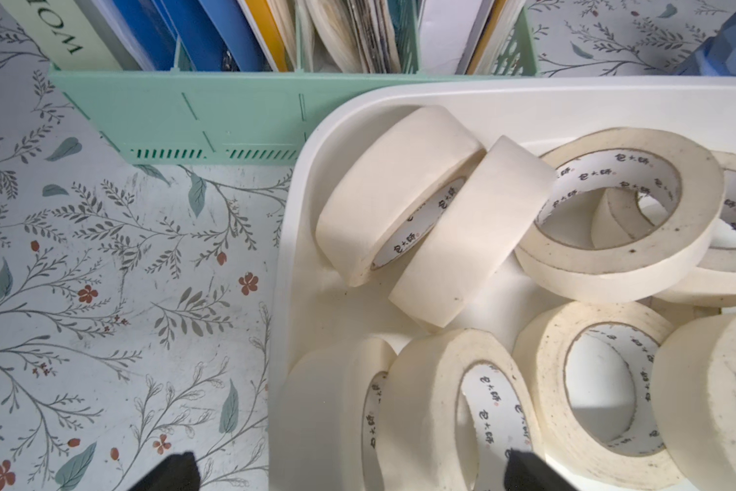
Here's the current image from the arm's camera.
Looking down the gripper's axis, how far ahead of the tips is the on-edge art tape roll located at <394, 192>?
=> 0.104 m in the pointing direction.
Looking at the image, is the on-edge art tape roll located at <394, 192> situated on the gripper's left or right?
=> For the on-edge art tape roll located at <394, 192>, it's right.
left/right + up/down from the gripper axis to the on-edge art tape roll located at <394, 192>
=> The sideways and vertical offset from the gripper's axis to the on-edge art tape roll located at <394, 192> is 0.024 m to the right and 0.051 m up.
